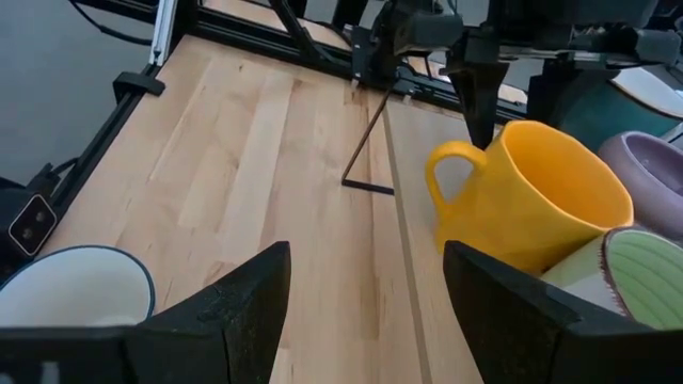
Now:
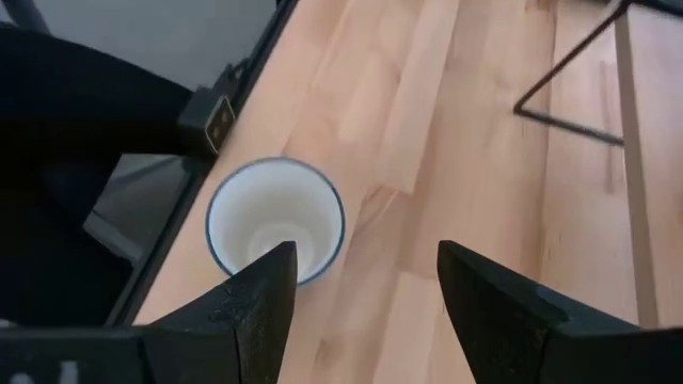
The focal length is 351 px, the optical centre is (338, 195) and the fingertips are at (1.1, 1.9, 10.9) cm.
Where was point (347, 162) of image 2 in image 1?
[187, 245]
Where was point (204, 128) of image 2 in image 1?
[7, 229]
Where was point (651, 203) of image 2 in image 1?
[410, 234]
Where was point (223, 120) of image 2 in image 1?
[37, 219]
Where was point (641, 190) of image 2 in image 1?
[405, 227]
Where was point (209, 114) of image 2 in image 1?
[17, 214]
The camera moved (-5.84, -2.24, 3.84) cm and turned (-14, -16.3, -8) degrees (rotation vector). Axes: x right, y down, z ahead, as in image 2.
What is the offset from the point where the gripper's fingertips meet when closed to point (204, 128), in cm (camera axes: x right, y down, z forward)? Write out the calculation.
Same point in image 1: (7, 229)
Lens distortion: small
Without the rotation = (7, 229) rotated by (14, 16.3, 8) degrees = (159, 111)
Shift in x = 159 - 204 = -45 px
Pixels from centre = 159 - 338 = -179 px
Depth = (focal length · move right - pixels from centre · move ahead) / shift = (351 · (-5.84) - (-179) · 3.84) / (-45) = (-2049.84 - (-687.36)) / (-45) = -1362.48 / (-45) = 30.3 cm
Right of the camera = (x - centre x) · depth / focal length = (204 - 338) · 30.3 / 351 = -11.6 cm
Down from the camera = (y - centre y) · depth / focal length = (128 - 195) · 30.3 / 351 = -5.8 cm
From the fingertips = (right, down, depth) - fingertips = (-11.6, -5.8, 30.3) - (1.1, 1.9, 10.9) = (-12.7, -7.7, 19.4) cm
Between the fingers? no
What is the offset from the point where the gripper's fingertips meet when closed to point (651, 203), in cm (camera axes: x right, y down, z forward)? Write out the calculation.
Same point in image 1: (410, 234)
Lens distortion: small
Without the rotation = (410, 234) rotated by (14, 16.3, 8) degrees = (523, 165)
Shift in x = 523 - 651 = -128 px
Pixels from centre = 523 - 338 = 185 px
Depth = (focal length · move right - pixels from centre · move ahead) / shift = (351 · (-5.84) - 185 · 3.84) / (-128) = (-2049.84 - 710.4) / (-128) = -2760.24 / (-128) = 21.6 cm
Right of the camera ≈ 19.6 cm
Down from the camera ≈ 0.5 cm
From the fingertips = (right, down, depth) - fingertips = (19.6, 0.5, 21.6) - (1.1, 1.9, 10.9) = (18.5, -1.4, 10.7) cm
Between the fingers? no
